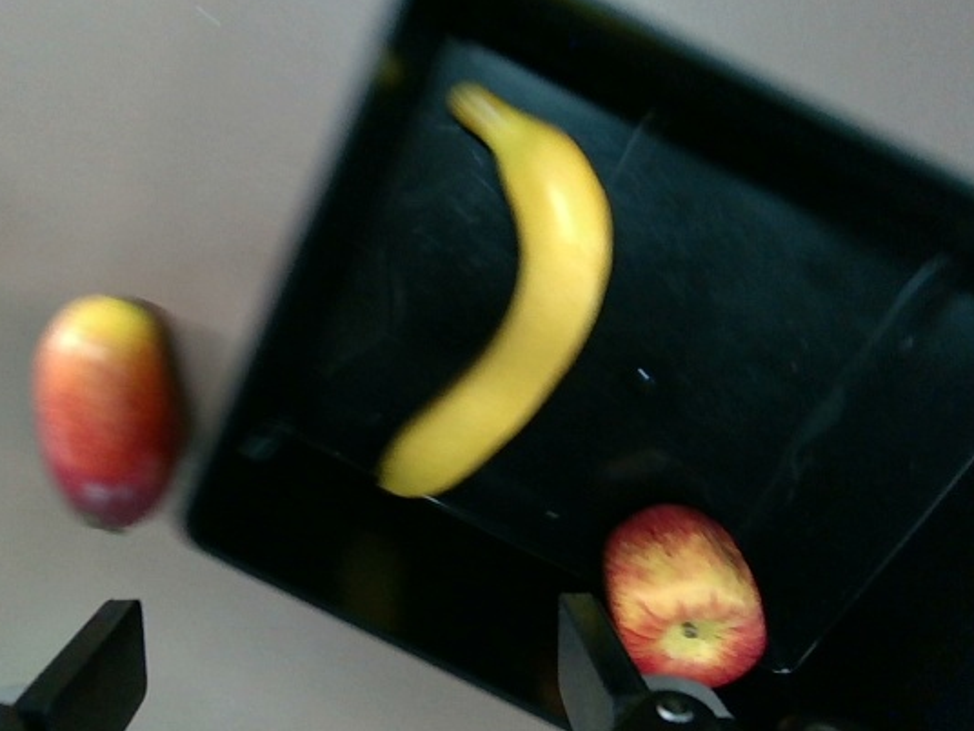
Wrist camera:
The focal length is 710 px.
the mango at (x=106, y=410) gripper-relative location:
left: 13 centimeters, up: 2 centimeters, forward: 17 centimeters
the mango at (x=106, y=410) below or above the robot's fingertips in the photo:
above
